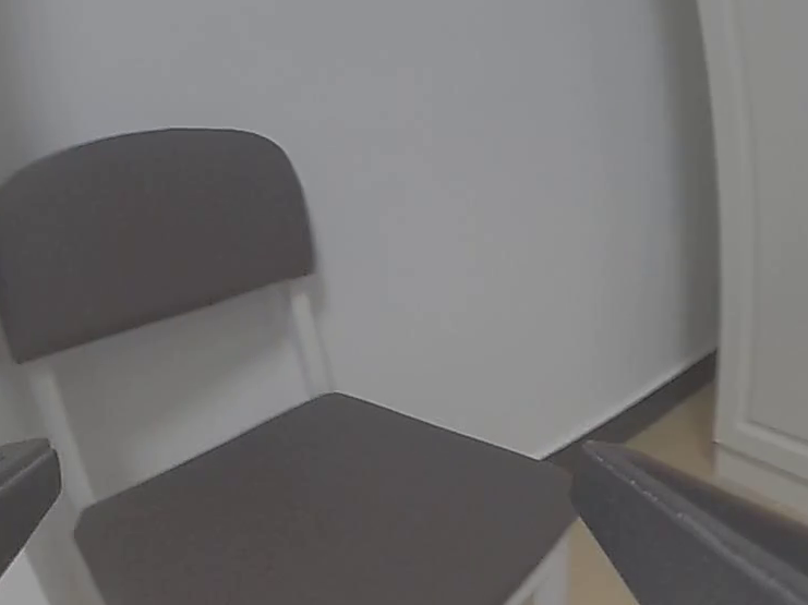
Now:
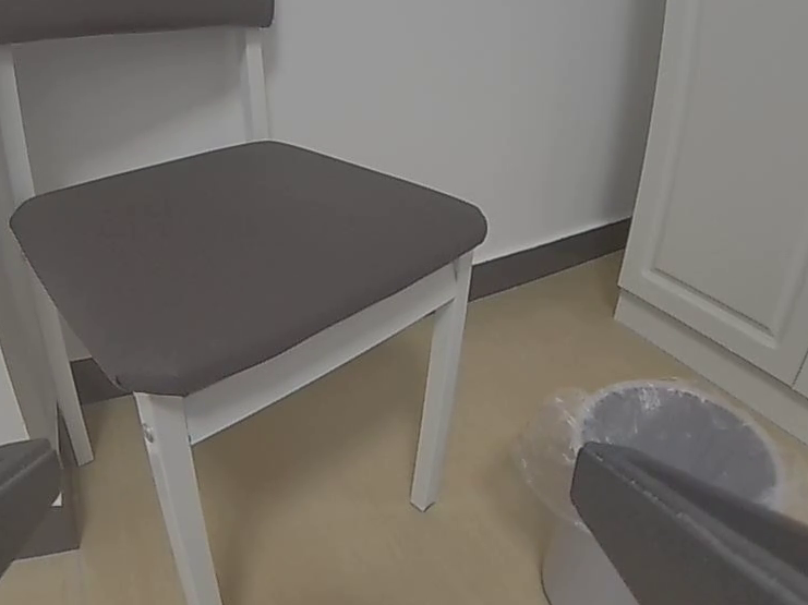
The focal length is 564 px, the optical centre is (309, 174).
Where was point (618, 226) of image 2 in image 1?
[700, 369]
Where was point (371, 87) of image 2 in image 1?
[426, 304]
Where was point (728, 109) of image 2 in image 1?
[801, 250]
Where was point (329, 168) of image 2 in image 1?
[400, 432]
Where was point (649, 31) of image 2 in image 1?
[695, 159]
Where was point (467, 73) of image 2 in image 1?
[522, 263]
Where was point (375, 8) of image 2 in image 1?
[418, 223]
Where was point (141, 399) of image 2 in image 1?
out of view
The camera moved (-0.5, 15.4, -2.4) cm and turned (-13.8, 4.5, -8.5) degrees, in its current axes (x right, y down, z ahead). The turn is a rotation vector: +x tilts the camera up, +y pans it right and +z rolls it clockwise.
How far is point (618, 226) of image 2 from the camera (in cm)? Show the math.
In image 1: (700, 369)
Lens distortion: too large to triangulate
Estimated depth ≈ 134.7 cm
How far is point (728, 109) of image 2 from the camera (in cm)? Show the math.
In image 1: (801, 250)
Lens distortion: too large to triangulate
Estimated depth ≈ 79.0 cm
